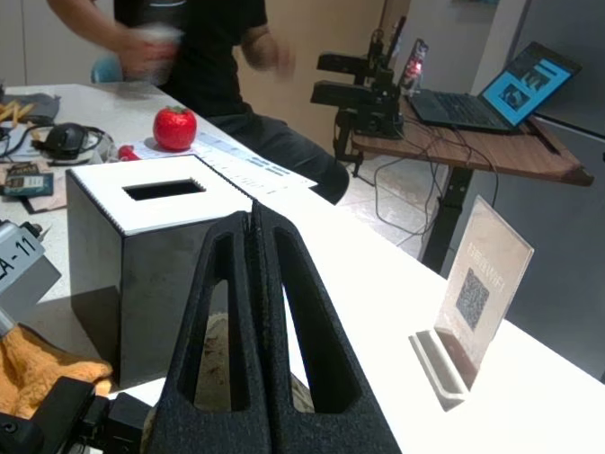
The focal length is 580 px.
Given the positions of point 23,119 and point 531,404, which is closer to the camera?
point 531,404

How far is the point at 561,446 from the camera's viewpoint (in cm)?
52.5

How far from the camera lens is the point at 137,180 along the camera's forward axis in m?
0.517

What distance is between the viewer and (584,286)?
5.450ft

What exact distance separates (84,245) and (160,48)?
95.7cm

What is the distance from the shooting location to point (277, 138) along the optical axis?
1674 mm

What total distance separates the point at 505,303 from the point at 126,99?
3.318ft

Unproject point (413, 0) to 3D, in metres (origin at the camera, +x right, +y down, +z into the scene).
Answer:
(0.605, -1.281, 3.447)

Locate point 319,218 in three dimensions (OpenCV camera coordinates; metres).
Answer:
(0.020, -0.014, 0.856)

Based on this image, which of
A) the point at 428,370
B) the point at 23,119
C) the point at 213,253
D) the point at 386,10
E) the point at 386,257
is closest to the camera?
the point at 213,253

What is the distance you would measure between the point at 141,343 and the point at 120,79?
46.62 inches

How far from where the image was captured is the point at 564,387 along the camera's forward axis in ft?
1.975

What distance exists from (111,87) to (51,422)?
127.3 cm

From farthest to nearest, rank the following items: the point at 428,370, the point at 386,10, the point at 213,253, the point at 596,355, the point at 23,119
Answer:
the point at 386,10
the point at 596,355
the point at 23,119
the point at 428,370
the point at 213,253

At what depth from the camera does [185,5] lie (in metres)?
1.429

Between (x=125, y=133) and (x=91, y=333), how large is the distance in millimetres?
628

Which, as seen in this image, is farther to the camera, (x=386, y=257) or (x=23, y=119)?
(x=23, y=119)

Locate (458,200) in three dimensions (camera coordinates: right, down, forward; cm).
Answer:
(38.8, -6.7, 157.4)

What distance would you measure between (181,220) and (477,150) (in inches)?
40.92

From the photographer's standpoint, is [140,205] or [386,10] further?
[386,10]

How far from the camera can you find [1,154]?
90.0cm

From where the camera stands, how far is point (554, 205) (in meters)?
1.689

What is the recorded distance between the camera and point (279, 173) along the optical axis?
98.5 centimetres
